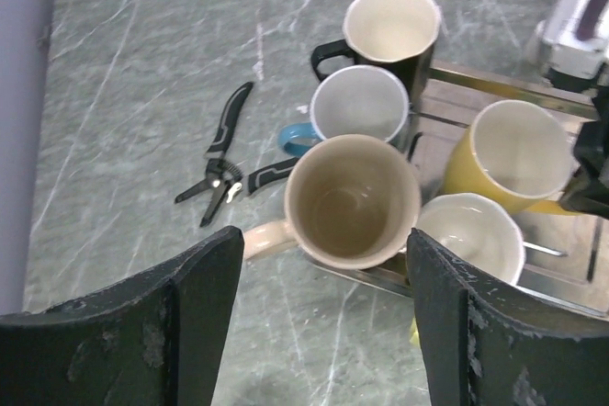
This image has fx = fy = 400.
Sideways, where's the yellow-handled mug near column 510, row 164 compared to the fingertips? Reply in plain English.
Seen from the wrist camera, the yellow-handled mug near column 510, row 164 is offset from the fingertips by 152 mm to the right.
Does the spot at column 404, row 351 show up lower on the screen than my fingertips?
Yes.
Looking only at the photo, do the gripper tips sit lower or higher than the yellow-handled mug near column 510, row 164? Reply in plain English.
The gripper tips are lower in the photo.
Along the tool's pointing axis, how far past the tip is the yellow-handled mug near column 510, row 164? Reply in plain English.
Depth-wise, along the approach, the yellow-handled mug near column 510, row 164 lies in front of the fingers by 153 mm.
